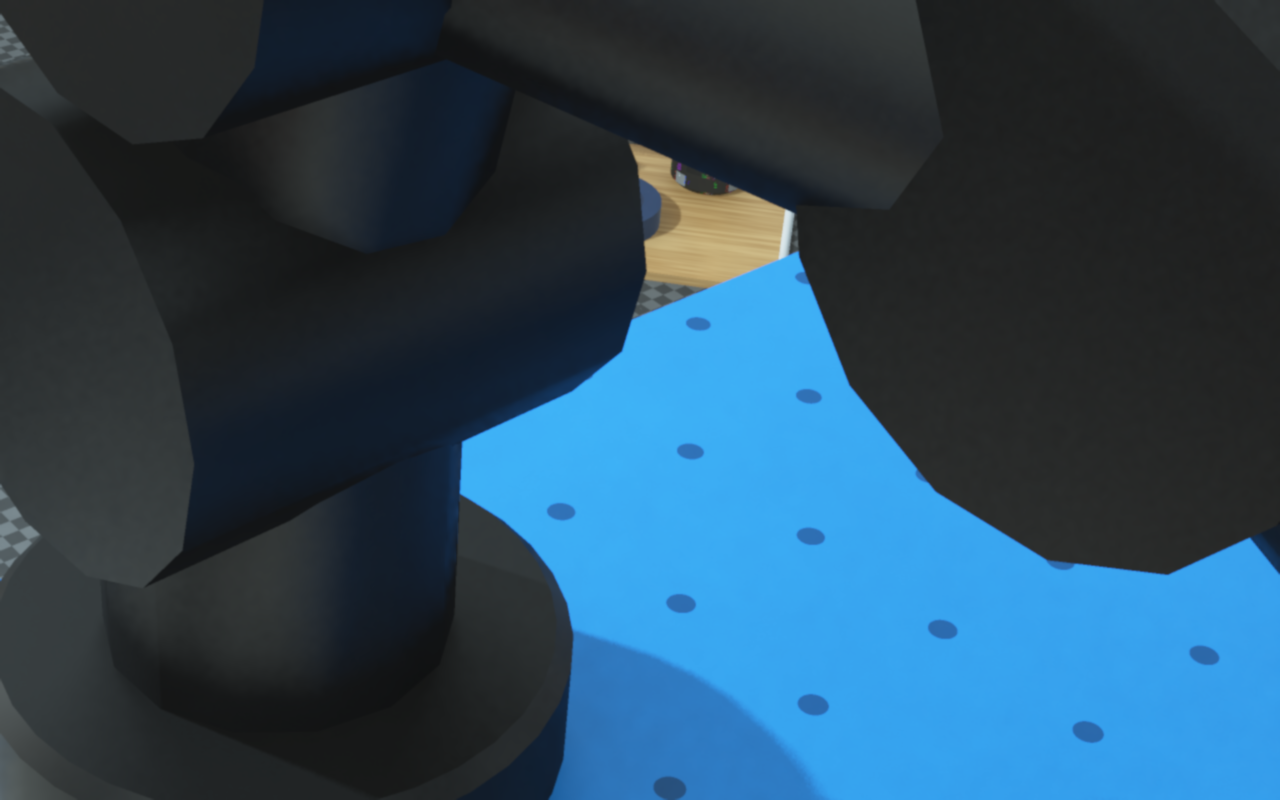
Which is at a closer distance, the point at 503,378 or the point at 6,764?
the point at 503,378

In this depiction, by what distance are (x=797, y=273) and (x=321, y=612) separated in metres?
0.292

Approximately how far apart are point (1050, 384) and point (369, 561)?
168 millimetres

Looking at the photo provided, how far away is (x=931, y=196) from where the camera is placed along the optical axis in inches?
13.10

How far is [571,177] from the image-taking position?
0.427 meters

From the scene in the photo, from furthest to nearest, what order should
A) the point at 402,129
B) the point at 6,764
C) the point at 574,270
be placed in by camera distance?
the point at 6,764 → the point at 574,270 → the point at 402,129

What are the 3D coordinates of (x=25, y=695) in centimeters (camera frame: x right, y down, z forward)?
(-12.7, 6.1, 46.7)

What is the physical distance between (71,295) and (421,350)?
0.063 m

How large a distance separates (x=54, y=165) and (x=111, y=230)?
18 mm

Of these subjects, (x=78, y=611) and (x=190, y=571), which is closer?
(x=190, y=571)

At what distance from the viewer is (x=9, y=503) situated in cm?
179.0

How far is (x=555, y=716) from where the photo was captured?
48.4cm

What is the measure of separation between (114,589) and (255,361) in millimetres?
99

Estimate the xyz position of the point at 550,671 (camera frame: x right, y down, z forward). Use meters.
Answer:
(-0.019, 0.059, 0.487)

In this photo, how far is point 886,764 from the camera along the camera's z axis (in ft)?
1.718

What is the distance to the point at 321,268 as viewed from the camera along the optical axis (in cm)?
39.1

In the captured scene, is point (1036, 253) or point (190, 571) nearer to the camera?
point (1036, 253)

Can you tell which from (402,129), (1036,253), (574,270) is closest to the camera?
(1036,253)

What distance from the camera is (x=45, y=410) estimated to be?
16.45 inches

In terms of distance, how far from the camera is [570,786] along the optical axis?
0.509m

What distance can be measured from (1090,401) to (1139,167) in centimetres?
3.8

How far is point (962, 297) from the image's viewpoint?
33.5 centimetres

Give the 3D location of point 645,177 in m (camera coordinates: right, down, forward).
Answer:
(0.006, -0.228, 2.302)
